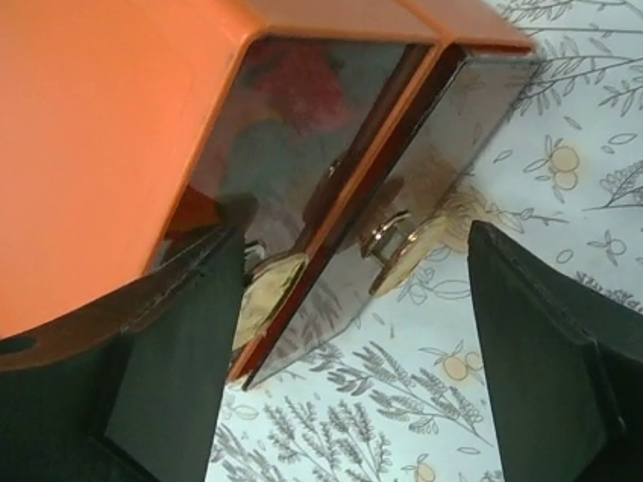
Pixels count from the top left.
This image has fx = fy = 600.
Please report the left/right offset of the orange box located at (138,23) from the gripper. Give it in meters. Should be 0.045 meters to the left.
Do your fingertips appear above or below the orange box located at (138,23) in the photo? In the photo, the fingertips are below the orange box located at (138,23).
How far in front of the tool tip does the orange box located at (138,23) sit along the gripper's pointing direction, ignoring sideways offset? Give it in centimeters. The orange box located at (138,23) is 1.8 centimeters ahead.
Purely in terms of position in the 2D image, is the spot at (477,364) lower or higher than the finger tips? In the 2D image, the spot at (477,364) appears lower than the finger tips.
